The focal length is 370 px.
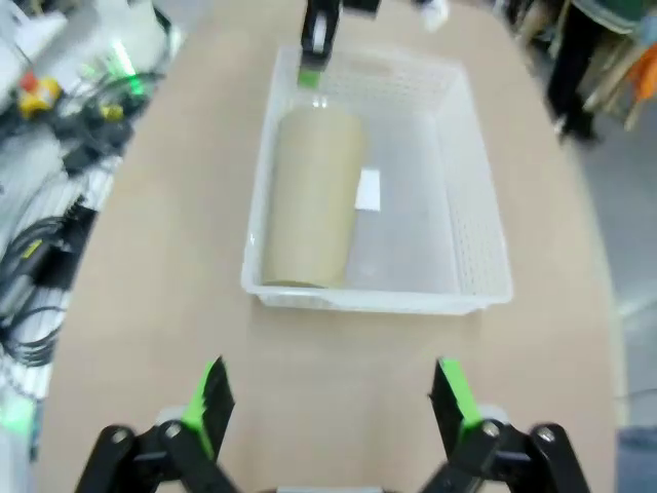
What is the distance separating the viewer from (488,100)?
486mm

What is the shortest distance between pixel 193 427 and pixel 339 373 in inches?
8.91

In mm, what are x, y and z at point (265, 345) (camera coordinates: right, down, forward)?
(-57, 73, 314)

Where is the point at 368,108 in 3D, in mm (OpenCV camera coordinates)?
(48, -196, 450)

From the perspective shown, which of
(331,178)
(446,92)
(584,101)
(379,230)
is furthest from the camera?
(584,101)

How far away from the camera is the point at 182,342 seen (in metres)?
0.306

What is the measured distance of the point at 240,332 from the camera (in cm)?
31.6

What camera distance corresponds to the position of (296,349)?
0.314 meters

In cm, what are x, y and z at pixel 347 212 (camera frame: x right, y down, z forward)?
(1.3, -4.0, 30.1)

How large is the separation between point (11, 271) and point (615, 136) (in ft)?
9.417

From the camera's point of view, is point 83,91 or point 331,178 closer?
point 331,178

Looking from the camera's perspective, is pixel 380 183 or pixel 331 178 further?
pixel 380 183

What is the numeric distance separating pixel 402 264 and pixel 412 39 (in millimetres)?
417

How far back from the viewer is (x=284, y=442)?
0.279m

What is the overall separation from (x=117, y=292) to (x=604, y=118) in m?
2.763

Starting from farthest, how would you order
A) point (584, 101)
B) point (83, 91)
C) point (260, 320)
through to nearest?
1. point (584, 101)
2. point (83, 91)
3. point (260, 320)

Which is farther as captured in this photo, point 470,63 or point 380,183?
point 470,63

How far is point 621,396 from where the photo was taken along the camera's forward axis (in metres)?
1.101

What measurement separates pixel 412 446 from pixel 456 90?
0.385 metres

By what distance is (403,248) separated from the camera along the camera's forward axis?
0.367 metres

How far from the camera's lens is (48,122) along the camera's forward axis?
1.900 feet

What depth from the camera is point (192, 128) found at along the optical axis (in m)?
0.412

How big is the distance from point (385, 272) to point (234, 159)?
20.7 cm
